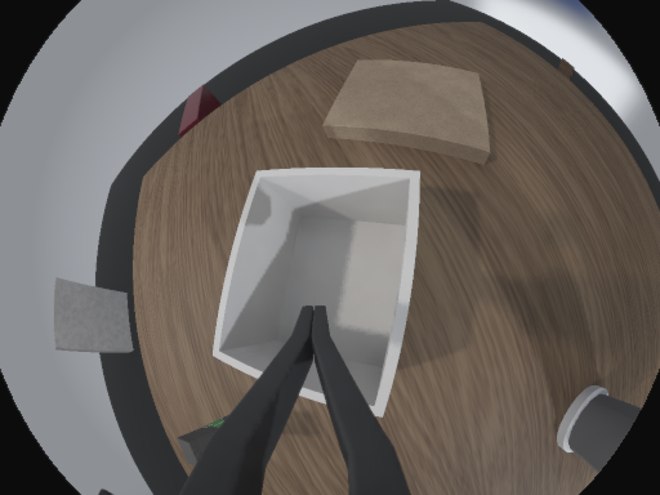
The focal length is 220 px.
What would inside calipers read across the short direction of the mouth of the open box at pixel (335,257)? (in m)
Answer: ~0.11 m.
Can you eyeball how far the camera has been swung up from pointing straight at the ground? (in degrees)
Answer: ~22°.
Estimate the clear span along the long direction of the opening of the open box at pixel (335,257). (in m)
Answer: ~0.14 m.
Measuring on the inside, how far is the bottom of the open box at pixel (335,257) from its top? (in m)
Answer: ~0.08 m.
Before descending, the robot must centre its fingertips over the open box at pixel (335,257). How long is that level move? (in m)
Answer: ~0.03 m.
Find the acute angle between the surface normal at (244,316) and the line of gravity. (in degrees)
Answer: ~90°.
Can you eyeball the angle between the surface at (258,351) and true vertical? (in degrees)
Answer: ~0°.
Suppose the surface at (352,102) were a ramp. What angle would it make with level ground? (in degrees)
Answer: ~0°.
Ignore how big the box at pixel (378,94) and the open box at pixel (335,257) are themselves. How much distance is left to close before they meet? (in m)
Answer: ~0.10 m.
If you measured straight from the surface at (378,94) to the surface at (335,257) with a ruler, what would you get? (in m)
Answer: ~0.22 m.
